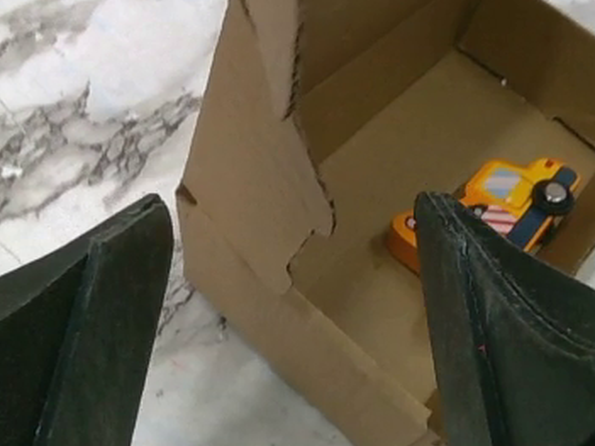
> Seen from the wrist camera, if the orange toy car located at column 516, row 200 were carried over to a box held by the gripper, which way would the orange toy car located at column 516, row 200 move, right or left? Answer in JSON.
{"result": "left"}
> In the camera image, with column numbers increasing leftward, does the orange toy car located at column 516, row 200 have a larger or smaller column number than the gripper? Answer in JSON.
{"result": "smaller"}
